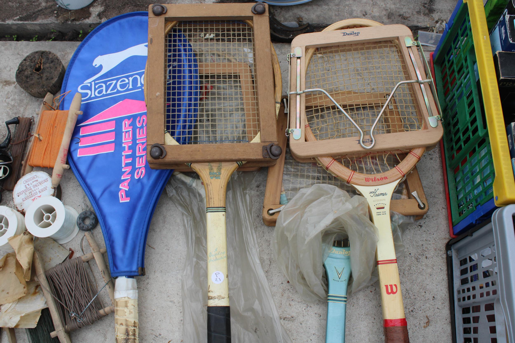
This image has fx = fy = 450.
(1) How far off is the clear plastic bag at (x=319, y=235) from whoever took this picture?
[A] 1360 mm
[B] 2436 mm
[C] 759 mm
Solution: [C] 759 mm
(2) How far is the white plastic spool of line at (x=52, y=219) from me, looking through this camera?
[A] 824 mm
[B] 1689 mm
Solution: [A] 824 mm
(3) Work out how far the green plastic crate at (x=463, y=121) is from the clear plastic bag at (x=319, y=235).
[A] 216 mm
[B] 490 mm
[C] 739 mm
[D] 325 mm
Solution: [D] 325 mm
(4) distance from point (x=100, y=273) to the blue slazenger racket cover at (x=118, y=135)?
[A] 262 mm
[B] 515 mm
[C] 722 mm
[D] 367 mm
Solution: [A] 262 mm
(5) What distance is the blue slazenger racket cover from the camera at?
[A] 869 mm
[B] 321 mm
[C] 528 mm
Solution: [A] 869 mm
(6) What is the direct line distance between the wound brown cord at (x=73, y=293) and the orange wound thread at (x=48, y=138)?
[A] 570 mm
[B] 305 mm
Solution: [B] 305 mm
